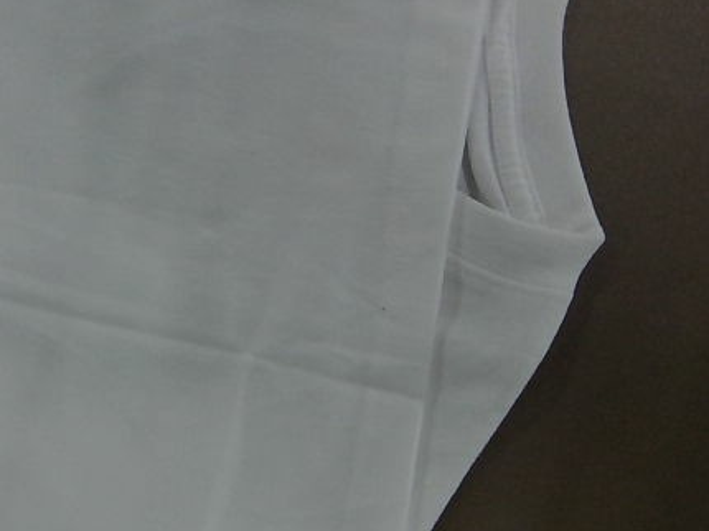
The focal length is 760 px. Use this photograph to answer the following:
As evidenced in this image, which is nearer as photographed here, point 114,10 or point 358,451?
point 358,451

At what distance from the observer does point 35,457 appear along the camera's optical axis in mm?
258

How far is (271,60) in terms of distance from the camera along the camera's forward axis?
27.5 centimetres

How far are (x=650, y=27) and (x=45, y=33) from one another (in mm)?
218

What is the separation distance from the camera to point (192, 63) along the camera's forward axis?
27.5 cm

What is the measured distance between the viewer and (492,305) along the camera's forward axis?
10.38 inches

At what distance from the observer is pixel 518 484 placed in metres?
0.26

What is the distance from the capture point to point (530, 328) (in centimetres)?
26.2

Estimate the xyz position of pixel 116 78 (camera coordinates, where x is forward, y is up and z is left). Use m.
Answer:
(0.275, 0.068, 0.087)

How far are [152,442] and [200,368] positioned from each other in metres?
0.03

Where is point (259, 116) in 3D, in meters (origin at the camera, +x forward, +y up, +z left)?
(0.272, 0.053, 0.034)

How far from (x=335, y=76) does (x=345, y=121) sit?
17mm

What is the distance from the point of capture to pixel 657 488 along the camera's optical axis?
0.850 feet

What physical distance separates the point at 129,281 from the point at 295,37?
0.346 ft

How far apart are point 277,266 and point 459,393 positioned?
2.99 inches

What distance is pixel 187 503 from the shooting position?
25.6 cm

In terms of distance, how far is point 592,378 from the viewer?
26.3cm

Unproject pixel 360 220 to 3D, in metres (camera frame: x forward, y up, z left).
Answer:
(0.268, 0.016, -0.002)

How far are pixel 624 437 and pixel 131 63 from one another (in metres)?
0.22
